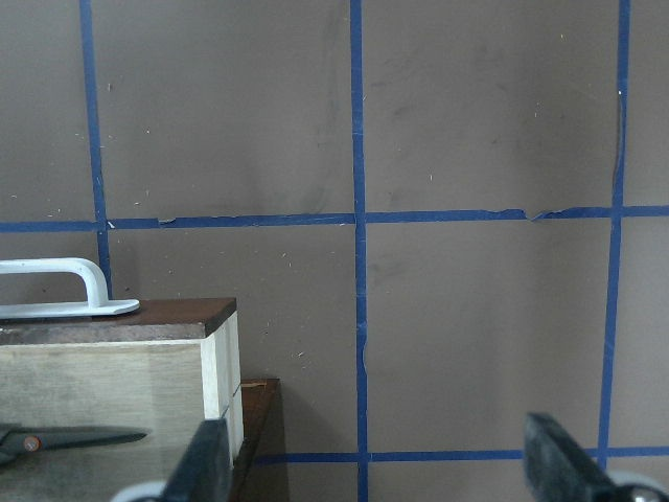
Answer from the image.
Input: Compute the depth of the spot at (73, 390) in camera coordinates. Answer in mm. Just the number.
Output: 343
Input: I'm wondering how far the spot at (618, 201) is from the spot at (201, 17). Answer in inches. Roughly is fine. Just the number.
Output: 16
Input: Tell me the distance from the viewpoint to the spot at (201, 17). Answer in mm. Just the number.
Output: 429
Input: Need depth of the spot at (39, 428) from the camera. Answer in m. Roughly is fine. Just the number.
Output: 0.34
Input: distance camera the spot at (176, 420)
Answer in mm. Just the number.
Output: 345
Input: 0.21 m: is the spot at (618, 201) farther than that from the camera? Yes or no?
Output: yes
